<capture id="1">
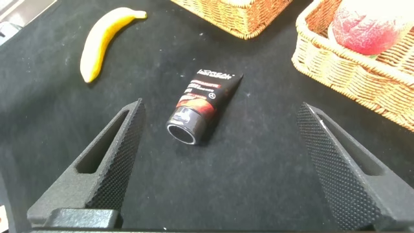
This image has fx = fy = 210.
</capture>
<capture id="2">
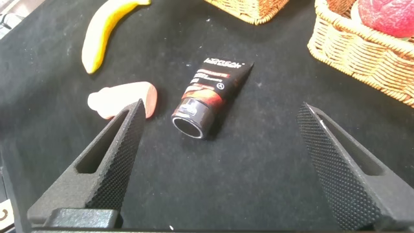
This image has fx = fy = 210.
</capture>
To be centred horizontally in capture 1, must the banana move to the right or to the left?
right
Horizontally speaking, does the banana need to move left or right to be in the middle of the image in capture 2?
right
